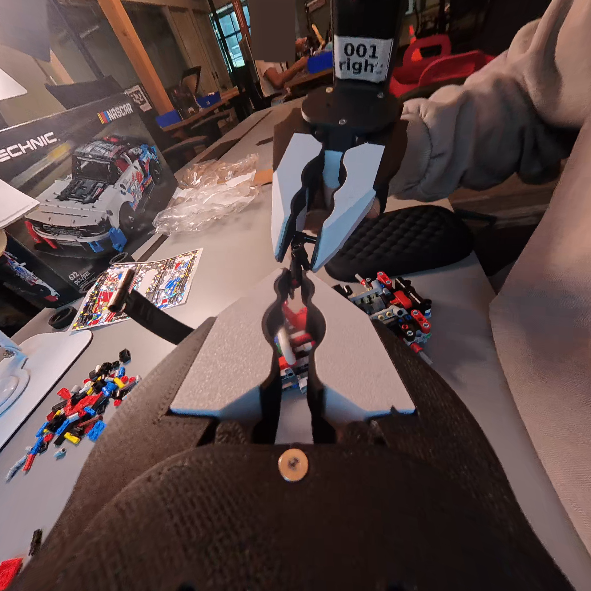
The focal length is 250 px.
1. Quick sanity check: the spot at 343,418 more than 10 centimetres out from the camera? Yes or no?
No.
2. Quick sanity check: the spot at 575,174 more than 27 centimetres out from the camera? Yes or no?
No.
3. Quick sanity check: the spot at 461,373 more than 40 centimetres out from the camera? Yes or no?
No.
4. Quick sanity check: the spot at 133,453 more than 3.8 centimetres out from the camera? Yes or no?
Yes.
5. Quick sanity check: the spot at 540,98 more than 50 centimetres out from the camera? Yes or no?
No.
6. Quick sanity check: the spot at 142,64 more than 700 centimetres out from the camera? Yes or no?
No.
